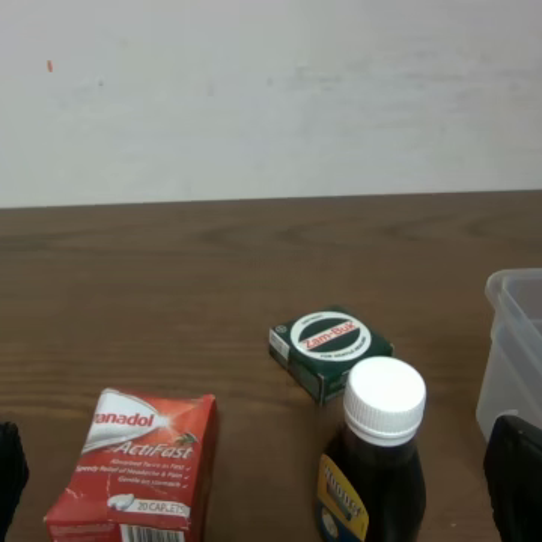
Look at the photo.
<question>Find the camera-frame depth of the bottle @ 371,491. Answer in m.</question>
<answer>0.198 meters</answer>
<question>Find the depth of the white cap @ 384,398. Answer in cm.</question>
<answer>18.1 centimeters</answer>
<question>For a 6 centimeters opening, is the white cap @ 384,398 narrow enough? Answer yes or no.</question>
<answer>yes</answer>
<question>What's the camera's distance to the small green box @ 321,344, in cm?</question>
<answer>34.1 centimeters</answer>
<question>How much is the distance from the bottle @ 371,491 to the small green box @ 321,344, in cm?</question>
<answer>14.8 centimeters</answer>
